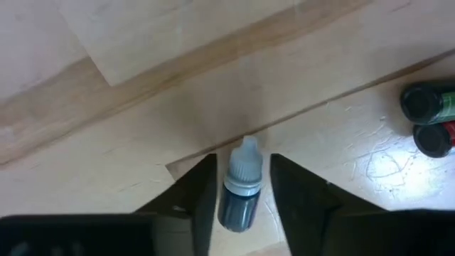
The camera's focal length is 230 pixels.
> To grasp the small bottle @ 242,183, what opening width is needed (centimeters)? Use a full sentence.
The small bottle @ 242,183 is approximately 1.6 centimeters in width.
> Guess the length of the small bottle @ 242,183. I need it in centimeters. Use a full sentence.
The physical length of the small bottle @ 242,183 comes to roughly 4.6 centimeters.
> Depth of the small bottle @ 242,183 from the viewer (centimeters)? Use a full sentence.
The estimated depth of the small bottle @ 242,183 from the camera is 10.2 centimeters.
